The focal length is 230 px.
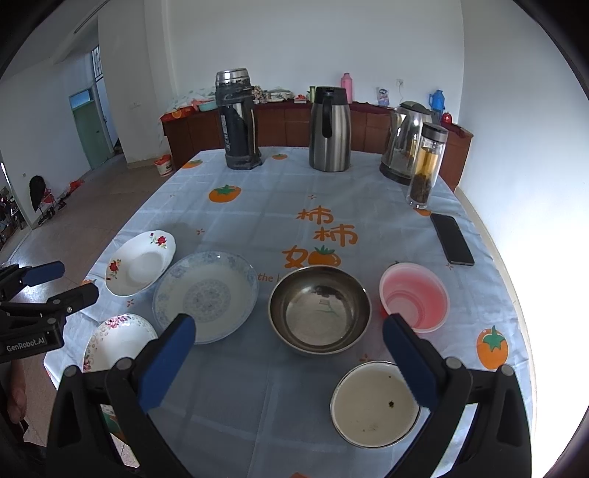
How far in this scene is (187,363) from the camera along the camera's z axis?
0.891 feet

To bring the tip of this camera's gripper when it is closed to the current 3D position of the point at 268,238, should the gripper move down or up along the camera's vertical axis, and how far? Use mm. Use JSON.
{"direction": "up", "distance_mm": 62}

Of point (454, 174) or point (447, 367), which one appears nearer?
point (447, 367)

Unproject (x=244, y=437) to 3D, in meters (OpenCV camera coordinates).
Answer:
(-0.053, 0.225, 0.201)

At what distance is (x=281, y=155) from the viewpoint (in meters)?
0.76

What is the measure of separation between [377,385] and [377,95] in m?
2.73

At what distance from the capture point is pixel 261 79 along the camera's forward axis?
6.880 feet

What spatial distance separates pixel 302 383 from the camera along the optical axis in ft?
0.83

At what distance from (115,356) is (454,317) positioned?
1.879 feet

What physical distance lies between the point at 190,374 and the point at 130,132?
13.969ft

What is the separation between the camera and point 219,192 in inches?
23.25

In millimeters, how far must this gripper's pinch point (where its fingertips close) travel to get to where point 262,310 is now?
214

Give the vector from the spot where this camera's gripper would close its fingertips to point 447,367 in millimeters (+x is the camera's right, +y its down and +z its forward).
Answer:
(59, 7, -68)

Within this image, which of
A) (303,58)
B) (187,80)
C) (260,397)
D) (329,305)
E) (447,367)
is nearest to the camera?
(447,367)

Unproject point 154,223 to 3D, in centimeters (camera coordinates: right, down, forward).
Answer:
(-35.4, -7.6, 51.8)

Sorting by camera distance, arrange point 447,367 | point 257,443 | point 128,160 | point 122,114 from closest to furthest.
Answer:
point 447,367 → point 257,443 → point 122,114 → point 128,160

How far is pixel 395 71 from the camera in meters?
1.68

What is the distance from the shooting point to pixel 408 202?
522 millimetres

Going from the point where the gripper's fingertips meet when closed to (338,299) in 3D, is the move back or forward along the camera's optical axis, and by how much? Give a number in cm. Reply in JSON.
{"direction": "forward", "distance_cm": 16.5}

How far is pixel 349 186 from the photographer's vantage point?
0.58 meters

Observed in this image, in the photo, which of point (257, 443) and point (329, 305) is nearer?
point (257, 443)

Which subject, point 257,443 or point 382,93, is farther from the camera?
point 382,93

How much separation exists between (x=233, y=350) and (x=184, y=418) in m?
0.13

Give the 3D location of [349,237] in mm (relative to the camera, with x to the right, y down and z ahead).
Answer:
(122, -28, 436)

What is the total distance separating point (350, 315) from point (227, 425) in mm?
215

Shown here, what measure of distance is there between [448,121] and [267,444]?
2823 millimetres

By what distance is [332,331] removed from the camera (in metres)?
0.27
